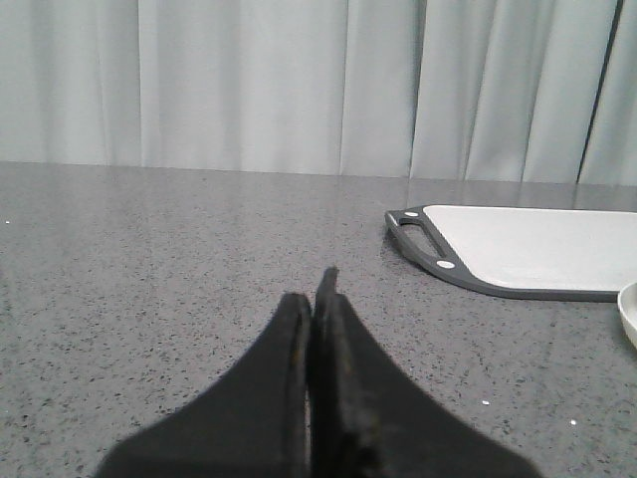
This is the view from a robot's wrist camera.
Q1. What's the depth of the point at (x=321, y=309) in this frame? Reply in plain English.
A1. Estimated at 11.7 centimeters.

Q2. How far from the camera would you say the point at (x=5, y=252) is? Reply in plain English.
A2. 43.7 centimeters, roughly.

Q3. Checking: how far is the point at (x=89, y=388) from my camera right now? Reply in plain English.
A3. Looks like 26.5 centimeters.

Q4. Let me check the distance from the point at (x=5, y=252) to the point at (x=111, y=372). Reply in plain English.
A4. ~23.3 centimeters

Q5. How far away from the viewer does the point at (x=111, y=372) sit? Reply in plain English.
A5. It's roughly 27.8 centimeters from the lens.

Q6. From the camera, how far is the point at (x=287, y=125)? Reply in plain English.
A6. Estimated at 77.1 centimeters.

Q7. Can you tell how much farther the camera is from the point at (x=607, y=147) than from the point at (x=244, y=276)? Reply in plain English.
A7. My estimate is 39.4 centimeters.

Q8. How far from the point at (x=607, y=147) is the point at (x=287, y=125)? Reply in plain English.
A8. About 52.3 centimeters apart.

